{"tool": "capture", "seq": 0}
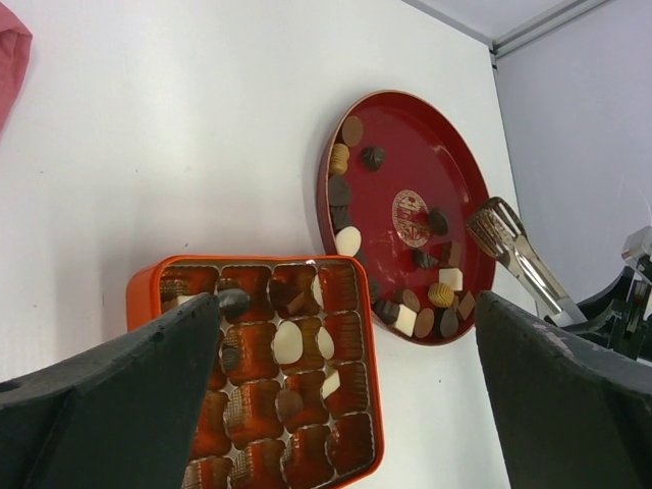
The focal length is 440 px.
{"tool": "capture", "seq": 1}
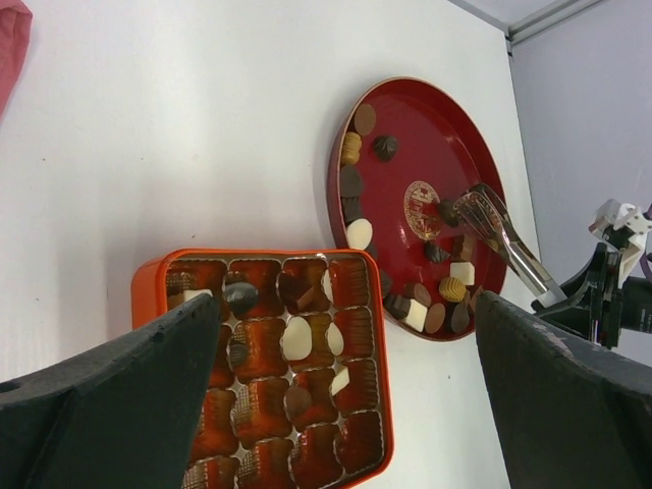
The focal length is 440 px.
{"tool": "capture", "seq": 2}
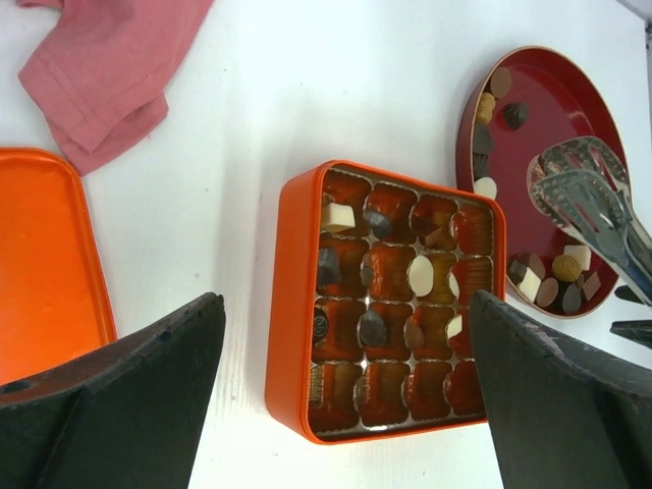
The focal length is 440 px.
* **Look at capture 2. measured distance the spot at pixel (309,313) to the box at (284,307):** 0.033 meters
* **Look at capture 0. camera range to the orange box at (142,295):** 0.293 meters
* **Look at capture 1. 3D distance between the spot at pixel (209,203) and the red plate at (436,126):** 0.329 meters
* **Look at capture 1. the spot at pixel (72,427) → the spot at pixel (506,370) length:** 0.099 meters
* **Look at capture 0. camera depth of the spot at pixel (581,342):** 0.095 meters
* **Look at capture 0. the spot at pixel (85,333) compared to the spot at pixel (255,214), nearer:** the spot at pixel (85,333)
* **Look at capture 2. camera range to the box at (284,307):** 0.301 meters
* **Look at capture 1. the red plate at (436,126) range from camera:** 0.554 meters
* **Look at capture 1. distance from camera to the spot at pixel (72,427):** 0.072 meters
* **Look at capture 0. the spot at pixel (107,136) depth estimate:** 0.333 meters
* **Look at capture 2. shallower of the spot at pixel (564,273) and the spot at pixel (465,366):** the spot at pixel (465,366)
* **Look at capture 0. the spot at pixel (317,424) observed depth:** 0.352 meters
